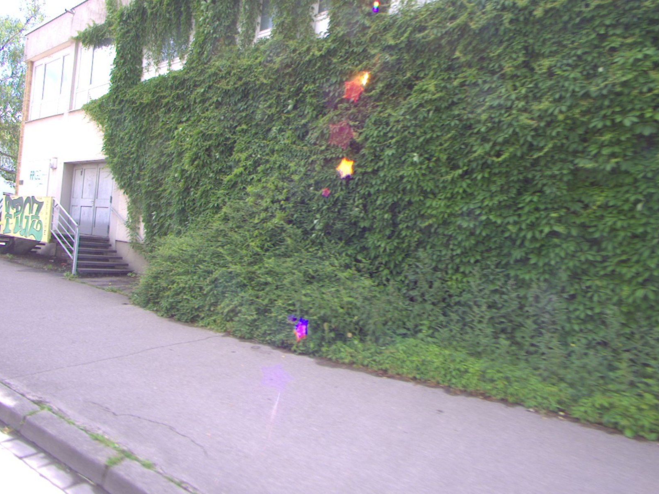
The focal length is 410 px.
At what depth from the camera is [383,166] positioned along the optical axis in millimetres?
6203

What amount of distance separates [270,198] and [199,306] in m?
2.15

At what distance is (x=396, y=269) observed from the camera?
19.9 ft

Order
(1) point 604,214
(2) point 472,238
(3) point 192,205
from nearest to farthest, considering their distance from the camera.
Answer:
1. (1) point 604,214
2. (2) point 472,238
3. (3) point 192,205

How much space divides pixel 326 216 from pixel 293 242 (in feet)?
2.24

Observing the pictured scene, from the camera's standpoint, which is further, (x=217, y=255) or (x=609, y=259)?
(x=217, y=255)

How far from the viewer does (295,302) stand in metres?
5.55

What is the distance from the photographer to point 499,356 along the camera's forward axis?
4674 mm

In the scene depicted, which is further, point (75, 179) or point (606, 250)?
point (75, 179)

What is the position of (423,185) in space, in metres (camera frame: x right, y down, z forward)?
(1.31, -0.84, 5.86)

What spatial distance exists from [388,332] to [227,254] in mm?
2965

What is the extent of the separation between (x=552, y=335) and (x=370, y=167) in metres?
3.28

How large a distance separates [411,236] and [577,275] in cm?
206

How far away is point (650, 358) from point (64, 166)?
15.7 metres

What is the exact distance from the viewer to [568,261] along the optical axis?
491cm

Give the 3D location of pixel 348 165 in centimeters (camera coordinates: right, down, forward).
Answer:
(29, -125, 659)

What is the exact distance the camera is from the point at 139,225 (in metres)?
10.6

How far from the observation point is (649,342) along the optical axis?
14.1 ft

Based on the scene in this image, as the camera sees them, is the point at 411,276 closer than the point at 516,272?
No

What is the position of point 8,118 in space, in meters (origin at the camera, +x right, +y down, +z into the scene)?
(-21.22, -8.16, 25.88)

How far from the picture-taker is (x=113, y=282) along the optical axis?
9361 millimetres

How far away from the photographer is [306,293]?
562cm

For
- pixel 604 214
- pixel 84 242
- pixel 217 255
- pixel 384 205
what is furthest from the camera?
pixel 84 242
